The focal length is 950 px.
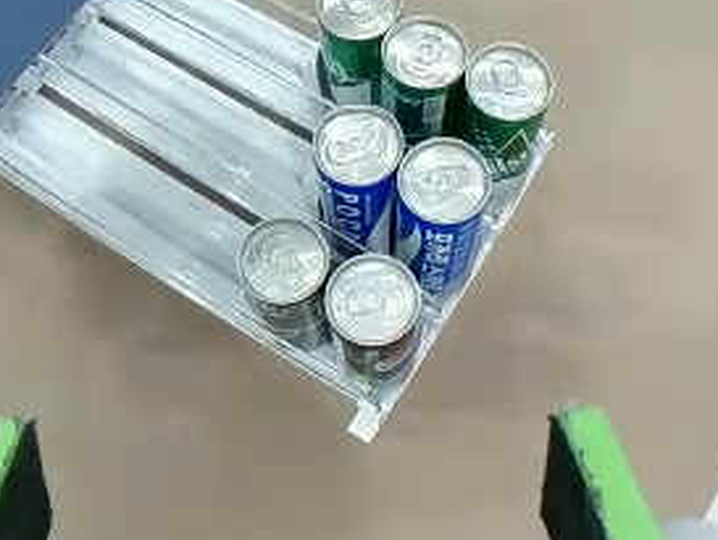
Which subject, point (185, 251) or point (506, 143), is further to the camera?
point (185, 251)

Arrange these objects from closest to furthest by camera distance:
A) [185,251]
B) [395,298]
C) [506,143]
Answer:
[395,298], [506,143], [185,251]

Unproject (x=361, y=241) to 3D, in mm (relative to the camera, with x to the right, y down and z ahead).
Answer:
(2, -18, 583)

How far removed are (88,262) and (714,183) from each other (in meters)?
0.458

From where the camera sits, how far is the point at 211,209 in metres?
0.661

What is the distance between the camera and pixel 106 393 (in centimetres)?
62.7

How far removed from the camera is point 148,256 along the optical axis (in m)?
0.651

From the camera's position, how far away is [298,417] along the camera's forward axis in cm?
62.1

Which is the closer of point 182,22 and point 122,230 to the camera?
point 122,230

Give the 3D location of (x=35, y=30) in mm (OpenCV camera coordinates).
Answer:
(-160, -116, 439)

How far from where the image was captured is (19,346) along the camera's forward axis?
2.093ft

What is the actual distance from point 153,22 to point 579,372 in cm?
41.5

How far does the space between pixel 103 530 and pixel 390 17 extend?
0.377 meters

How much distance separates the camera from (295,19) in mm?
717

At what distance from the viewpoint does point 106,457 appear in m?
0.614

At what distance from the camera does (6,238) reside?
66.4 cm

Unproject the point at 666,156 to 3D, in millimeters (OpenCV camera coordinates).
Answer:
(228, -79, 672)

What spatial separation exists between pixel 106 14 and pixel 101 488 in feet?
1.208

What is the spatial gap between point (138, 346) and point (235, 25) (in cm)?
25.9

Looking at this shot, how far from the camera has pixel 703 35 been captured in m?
0.704

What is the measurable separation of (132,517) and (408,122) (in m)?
0.312

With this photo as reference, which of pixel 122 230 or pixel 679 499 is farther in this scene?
pixel 122 230

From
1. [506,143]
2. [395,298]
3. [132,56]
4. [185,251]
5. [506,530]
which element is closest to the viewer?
[395,298]
